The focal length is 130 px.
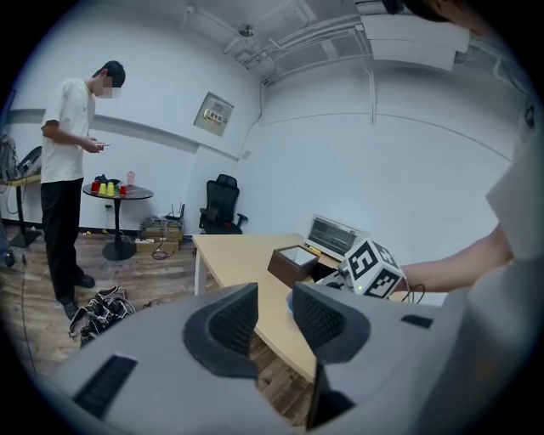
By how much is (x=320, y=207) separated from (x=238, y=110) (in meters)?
1.935

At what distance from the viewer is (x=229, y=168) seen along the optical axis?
191.8 cm

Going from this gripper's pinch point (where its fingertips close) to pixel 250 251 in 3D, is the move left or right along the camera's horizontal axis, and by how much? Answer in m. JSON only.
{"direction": "left", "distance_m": 0.121}

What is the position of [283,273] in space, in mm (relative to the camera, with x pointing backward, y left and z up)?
(-446, -37, -203)

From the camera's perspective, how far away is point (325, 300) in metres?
0.069

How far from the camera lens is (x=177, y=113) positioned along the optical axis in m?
1.113

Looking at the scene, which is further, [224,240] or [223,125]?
[223,125]

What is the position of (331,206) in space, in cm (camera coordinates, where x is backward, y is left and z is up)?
(-110.0, -52.2, 9.8)

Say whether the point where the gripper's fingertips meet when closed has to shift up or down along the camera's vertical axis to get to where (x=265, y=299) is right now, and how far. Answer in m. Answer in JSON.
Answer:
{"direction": "down", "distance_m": 0.188}

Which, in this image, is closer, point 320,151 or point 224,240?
point 224,240

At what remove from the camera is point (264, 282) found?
0.421 m

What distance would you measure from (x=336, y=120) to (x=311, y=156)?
489mm

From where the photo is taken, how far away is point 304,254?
0.600m

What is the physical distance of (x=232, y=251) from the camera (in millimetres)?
558

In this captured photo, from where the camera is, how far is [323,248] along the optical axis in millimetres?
877

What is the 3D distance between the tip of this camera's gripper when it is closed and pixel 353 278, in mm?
145

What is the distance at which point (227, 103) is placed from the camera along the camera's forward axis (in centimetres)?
147.8

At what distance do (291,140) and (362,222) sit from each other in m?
1.209

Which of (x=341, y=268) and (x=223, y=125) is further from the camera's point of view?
(x=223, y=125)

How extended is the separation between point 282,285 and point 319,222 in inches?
23.60

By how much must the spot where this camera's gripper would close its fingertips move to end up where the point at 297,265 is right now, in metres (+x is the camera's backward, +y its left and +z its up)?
(-0.304, -0.075, -0.108)

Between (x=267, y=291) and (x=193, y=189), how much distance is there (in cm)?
183.3

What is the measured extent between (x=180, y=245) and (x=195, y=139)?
148.8 centimetres

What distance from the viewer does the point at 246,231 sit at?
1.796 meters

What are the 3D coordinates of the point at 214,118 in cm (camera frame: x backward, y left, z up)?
(-147.0, 83.6, 142.0)

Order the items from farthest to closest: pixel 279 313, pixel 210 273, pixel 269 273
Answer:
pixel 210 273
pixel 269 273
pixel 279 313

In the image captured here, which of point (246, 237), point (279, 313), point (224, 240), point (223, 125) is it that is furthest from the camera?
point (223, 125)
